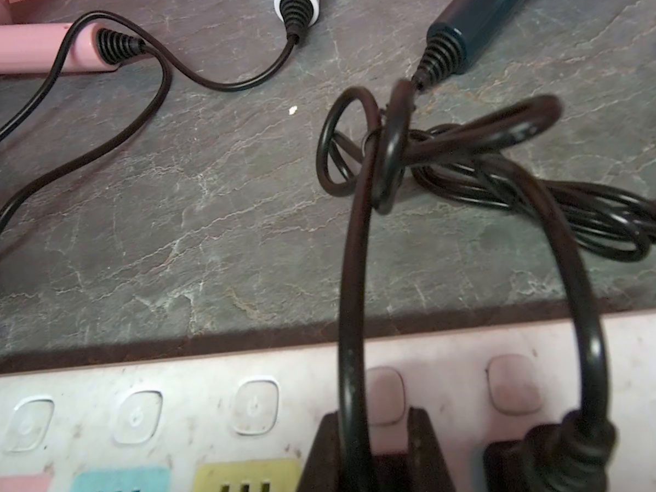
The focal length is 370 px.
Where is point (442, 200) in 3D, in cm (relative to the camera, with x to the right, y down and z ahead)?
(5.9, -2.1, 18.0)

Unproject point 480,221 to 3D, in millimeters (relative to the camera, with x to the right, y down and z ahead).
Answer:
(73, -11, 169)

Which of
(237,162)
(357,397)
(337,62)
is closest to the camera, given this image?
(357,397)

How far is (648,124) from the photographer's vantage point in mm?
168

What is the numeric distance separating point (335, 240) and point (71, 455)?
0.12 meters

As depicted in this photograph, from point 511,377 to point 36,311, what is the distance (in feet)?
0.76

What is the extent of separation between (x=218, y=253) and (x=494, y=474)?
155 millimetres

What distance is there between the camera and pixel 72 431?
143mm

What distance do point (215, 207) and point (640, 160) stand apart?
22.4 cm

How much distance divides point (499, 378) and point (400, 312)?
0.181 feet

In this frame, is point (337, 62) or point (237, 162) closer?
point (237, 162)

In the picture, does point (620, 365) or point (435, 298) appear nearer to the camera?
point (620, 365)

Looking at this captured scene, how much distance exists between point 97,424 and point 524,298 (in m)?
0.16

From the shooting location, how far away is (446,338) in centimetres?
11.9

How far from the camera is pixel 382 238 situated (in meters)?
0.18

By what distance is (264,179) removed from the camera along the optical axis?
0.22m

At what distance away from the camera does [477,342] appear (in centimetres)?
11.6

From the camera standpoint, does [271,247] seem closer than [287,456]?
No

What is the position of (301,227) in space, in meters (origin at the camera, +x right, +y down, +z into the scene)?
(-0.012, -0.010, 0.196)

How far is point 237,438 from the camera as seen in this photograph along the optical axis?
4.93 inches

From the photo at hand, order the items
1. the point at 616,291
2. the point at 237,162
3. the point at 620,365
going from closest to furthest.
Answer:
the point at 620,365 → the point at 616,291 → the point at 237,162

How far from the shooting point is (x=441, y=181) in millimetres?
174

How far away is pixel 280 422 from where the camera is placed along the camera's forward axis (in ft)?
0.41
